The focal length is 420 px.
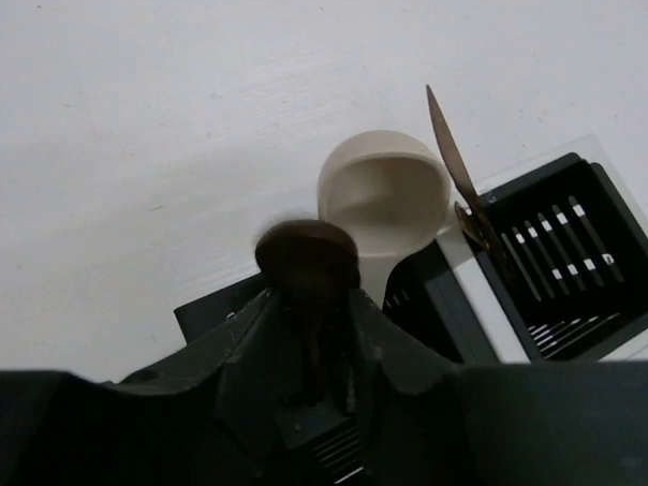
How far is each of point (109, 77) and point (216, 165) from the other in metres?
0.102

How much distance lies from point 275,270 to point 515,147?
298mm

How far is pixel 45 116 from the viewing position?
0.953 feet

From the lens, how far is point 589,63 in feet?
1.318

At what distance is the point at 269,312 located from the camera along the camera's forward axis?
0.118 metres

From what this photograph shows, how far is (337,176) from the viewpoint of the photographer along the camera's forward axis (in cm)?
13.1

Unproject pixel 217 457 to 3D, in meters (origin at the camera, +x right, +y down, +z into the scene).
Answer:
(-0.017, 0.034, 0.065)

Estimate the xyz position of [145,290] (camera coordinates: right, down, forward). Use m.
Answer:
(-0.115, 0.031, 0.270)

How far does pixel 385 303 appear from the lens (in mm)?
194

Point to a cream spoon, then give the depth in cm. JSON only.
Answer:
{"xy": [384, 192], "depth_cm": 14.2}

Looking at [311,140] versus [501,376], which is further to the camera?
[311,140]

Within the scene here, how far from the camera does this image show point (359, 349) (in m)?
0.088

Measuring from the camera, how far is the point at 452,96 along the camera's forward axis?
1.180ft

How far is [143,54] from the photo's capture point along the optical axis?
1.041 ft

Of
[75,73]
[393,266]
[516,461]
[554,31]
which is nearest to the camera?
[516,461]

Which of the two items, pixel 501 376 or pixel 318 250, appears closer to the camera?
pixel 501 376

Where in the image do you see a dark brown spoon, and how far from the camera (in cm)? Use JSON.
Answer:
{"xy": [307, 251], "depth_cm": 13.2}

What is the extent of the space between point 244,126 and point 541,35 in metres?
0.302

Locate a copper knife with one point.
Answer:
(452, 149)

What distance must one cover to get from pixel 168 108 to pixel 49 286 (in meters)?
0.146
